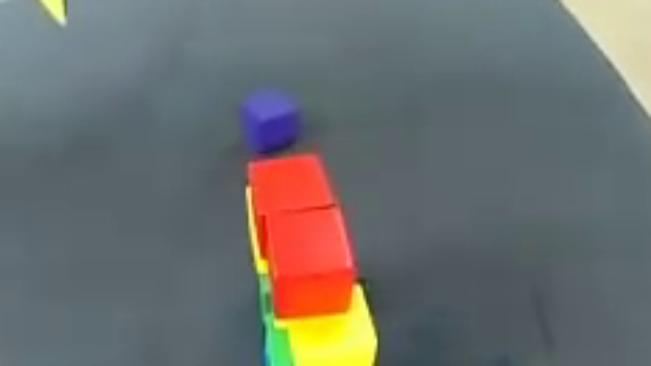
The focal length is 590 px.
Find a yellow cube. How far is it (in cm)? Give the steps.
Position in the image: (331, 347)
Edges: (294, 354), (376, 327)
Size in the image = √((376 − 294)² + (354 − 327)²) = 86 px
True size ≈ 3.3 cm
Distance = focal length × true size / size in the image = 590 × 3.3 / 86 = 22.6 cm
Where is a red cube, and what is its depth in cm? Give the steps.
Position in the image: (314, 255)
Edges: (311, 210), (311, 314)
Size in the image = 314 − 210 = 104 px
True size ≈ 3.9 cm
Distance = focal length × true size / size in the image = 590 × 3.9 / 104 = 22.1 cm
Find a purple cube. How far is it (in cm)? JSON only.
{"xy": [269, 115], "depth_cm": 41.3}
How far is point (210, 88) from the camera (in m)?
0.488
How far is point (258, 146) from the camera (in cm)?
42.4
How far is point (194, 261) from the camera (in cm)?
36.0
